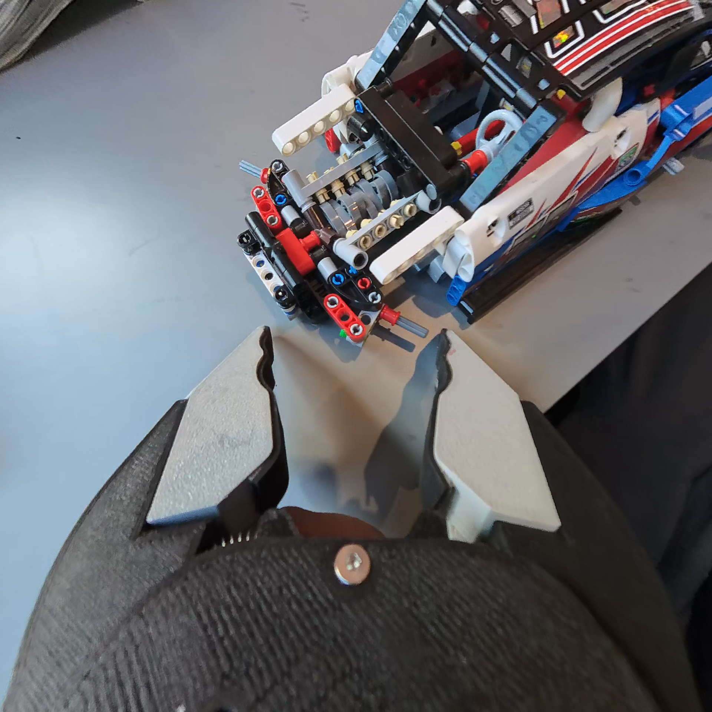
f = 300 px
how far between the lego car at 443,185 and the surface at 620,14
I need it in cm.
approx. 7.5 centimeters
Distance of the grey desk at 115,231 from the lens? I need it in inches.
approx. 6.5 inches
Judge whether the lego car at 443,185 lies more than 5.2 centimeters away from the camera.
yes
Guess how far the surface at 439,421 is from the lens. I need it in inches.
approx. 3.2 inches
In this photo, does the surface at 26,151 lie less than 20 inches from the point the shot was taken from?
yes
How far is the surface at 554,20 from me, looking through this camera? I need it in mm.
approx. 99 millimeters
